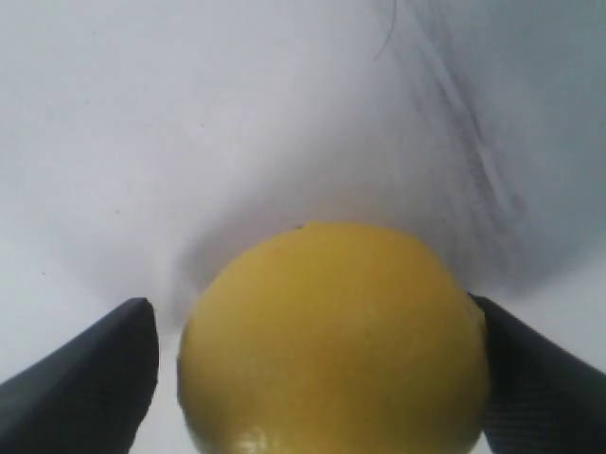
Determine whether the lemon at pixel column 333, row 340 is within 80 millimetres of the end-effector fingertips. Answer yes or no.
Yes.
